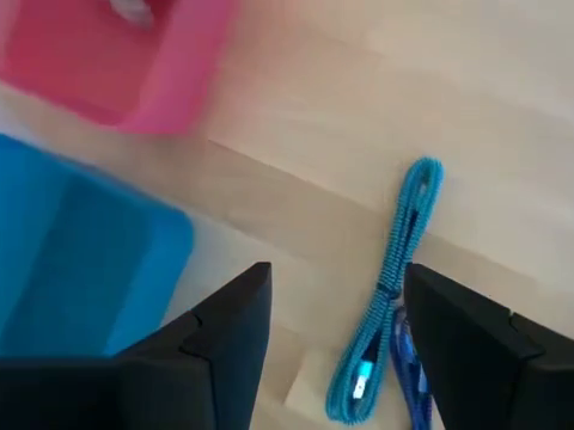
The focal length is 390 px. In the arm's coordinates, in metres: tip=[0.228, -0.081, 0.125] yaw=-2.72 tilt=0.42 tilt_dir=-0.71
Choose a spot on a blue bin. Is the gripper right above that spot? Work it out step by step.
Blue bin: pixel (59, 250)
Where the gripper would land: (364, 247)
Error right in the image ≈ -0.224 m
Error up in the image ≈ -0.005 m
Image right, in the arm's axes = (cos(yaw), sin(yaw)) = (cos(-2.72), sin(-2.72)) = (-0.912, -0.409)
Image up, in the arm's axes = (-sin(yaw), cos(yaw)) = (0.409, -0.912)
Move = error right × image right + error up × image up = -0.224 × (-0.912, -0.409) + (-0.005) × (0.409, -0.912) = (0.202, 0.096) m
Target = tip + move = (0.228, -0.081) + (0.202, 0.096) = (0.430, 0.015) m
Length of the move = √(0.202² + 0.096²) = 0.224 m
Lined up (within 0.02 m)? 0.224 ≥ 0.02, so no
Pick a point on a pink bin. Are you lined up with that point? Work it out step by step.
Pink bin: pixel (122, 72)
Where the gripper would land: (364, 247)
Error right in the image ≈ -0.171 m
Error up in the image ≈ 0.124 m
Image right, in the arm's axes = (cos(yaw), sin(yaw)) = (cos(-2.72), sin(-2.72)) = (-0.912, -0.409)
Image up, in the arm's axes = (-sin(yaw), cos(yaw)) = (0.409, -0.912)
Move = error right × image right + error up × image up = -0.171 × (-0.912, -0.409) + 0.124 × (0.409, -0.912) = (0.207, -0.043) m
Target = tip + move = (0.228, -0.081) + (0.207, -0.043) = (0.435, -0.124) m
Length of the move = √(0.207² + (-0.043)²) = 0.211 m
Lined up (within 0.02 m)? 0.211 ≥ 0.02, so no
